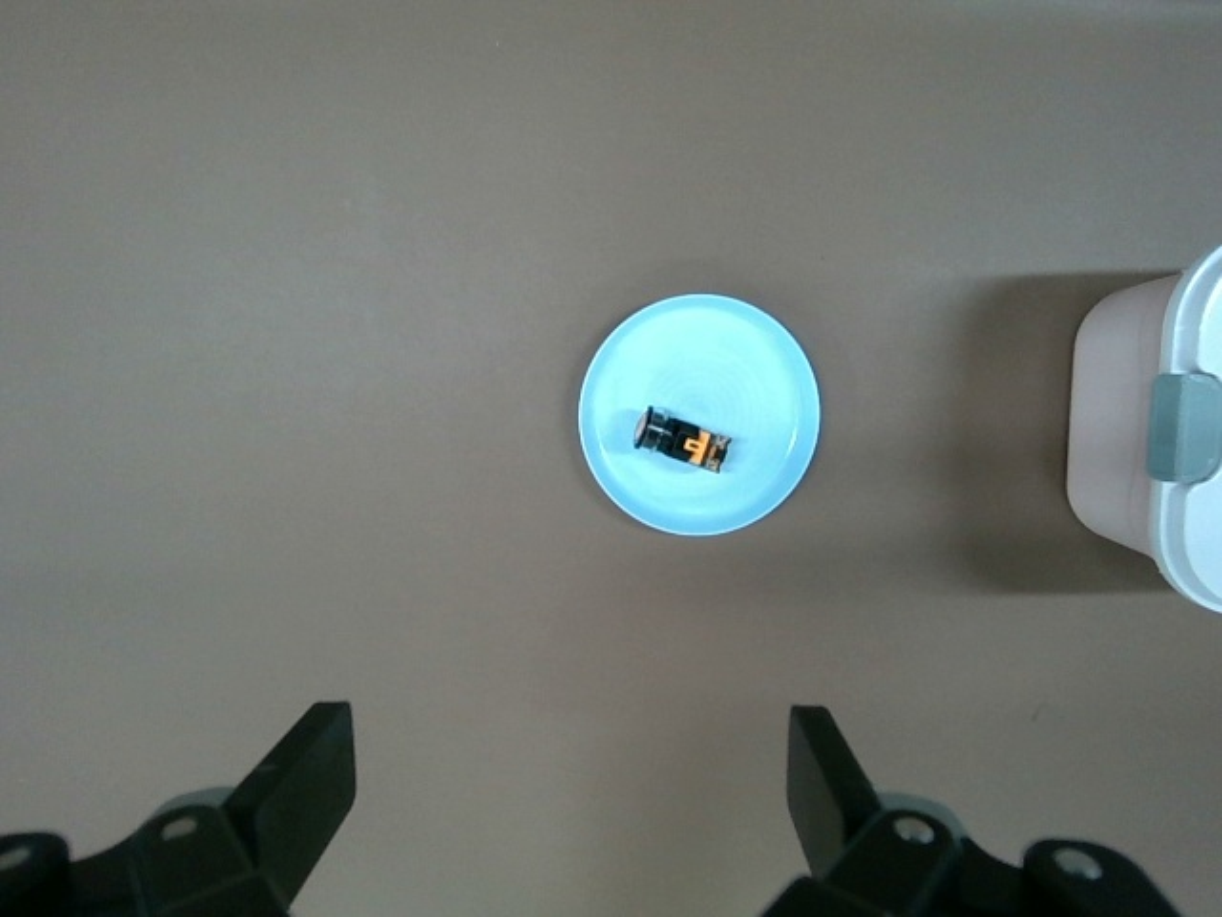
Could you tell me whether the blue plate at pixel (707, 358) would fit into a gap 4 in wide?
no

